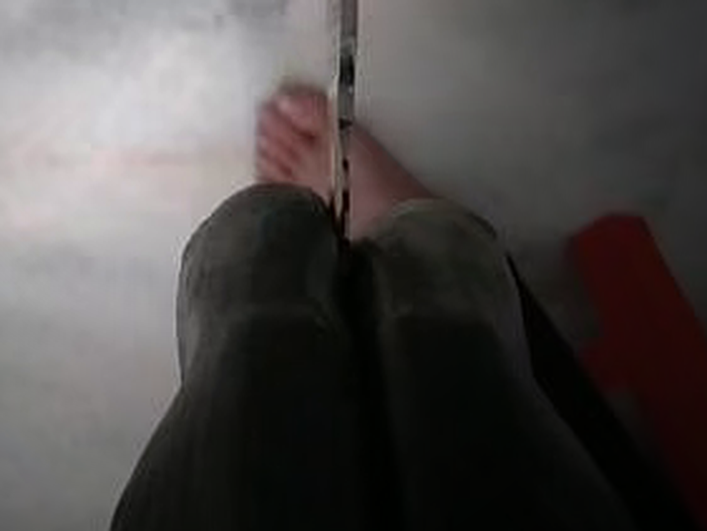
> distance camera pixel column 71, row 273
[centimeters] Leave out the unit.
71.7
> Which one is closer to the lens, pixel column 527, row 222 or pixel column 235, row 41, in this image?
pixel column 235, row 41
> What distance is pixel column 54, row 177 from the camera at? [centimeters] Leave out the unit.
67.4
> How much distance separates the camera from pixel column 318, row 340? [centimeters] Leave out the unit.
7.5
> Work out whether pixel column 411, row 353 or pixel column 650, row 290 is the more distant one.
pixel column 650, row 290
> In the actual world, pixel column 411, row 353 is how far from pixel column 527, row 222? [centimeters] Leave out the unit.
72.6
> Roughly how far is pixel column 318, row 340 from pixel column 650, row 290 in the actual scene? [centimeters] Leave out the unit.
67.6
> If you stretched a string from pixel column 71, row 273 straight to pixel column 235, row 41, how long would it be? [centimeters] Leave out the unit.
20.7
